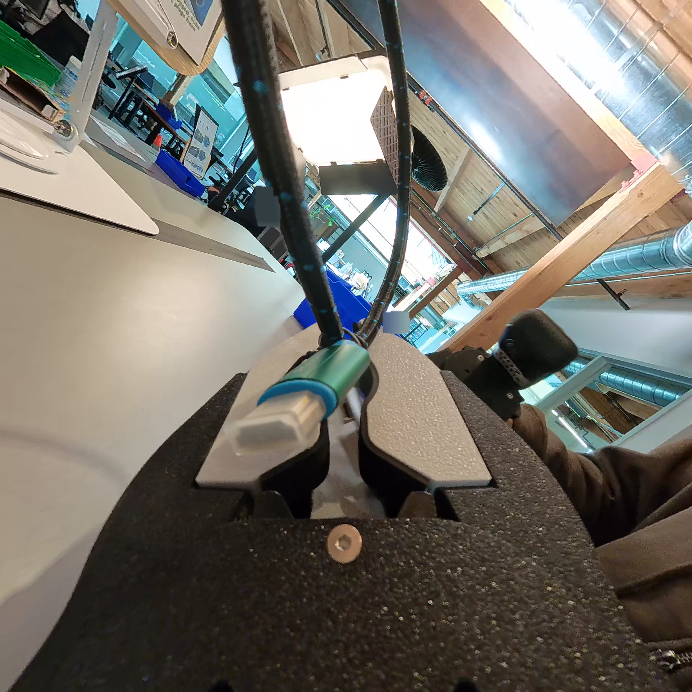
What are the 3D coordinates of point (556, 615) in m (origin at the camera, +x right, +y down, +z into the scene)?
(0.030, 0.039, 0.042)

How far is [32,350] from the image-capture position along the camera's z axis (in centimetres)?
13.9

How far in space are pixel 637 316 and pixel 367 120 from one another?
363.2 cm

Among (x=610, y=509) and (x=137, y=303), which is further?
(x=610, y=509)

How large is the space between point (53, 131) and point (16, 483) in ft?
1.20

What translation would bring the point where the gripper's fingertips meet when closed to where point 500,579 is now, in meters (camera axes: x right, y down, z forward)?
(0.025, 0.046, -0.099)

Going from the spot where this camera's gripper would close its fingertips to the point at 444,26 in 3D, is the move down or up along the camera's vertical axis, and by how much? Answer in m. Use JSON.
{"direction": "up", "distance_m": 2.029}

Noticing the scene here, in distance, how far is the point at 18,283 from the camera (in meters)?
0.16

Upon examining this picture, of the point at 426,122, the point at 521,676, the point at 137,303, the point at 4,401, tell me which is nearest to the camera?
the point at 521,676

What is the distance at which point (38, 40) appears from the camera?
2460mm

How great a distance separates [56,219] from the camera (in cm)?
22.1

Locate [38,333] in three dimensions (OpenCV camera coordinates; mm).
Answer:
(-156, -6, 147)

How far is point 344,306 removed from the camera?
491mm

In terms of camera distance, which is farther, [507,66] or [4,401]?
[507,66]

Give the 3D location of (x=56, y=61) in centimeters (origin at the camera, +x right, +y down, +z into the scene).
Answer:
(-258.9, -253.7, 259.2)

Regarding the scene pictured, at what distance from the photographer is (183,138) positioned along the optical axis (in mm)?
4562

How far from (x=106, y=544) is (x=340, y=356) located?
6.0 centimetres

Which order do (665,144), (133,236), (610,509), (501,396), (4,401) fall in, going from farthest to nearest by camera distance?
(665,144), (610,509), (133,236), (501,396), (4,401)

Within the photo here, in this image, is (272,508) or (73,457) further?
(73,457)

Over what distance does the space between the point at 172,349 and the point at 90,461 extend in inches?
4.03

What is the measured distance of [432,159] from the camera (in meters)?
1.42

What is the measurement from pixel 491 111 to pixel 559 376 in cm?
354.4

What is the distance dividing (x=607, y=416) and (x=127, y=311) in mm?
5474

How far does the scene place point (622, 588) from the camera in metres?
0.23

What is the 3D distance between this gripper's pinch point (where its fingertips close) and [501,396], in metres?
0.18

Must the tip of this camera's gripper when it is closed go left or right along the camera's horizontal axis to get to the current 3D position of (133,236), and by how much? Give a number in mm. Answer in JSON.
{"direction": "left", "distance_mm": 212}

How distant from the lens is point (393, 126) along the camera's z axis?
1.771 feet
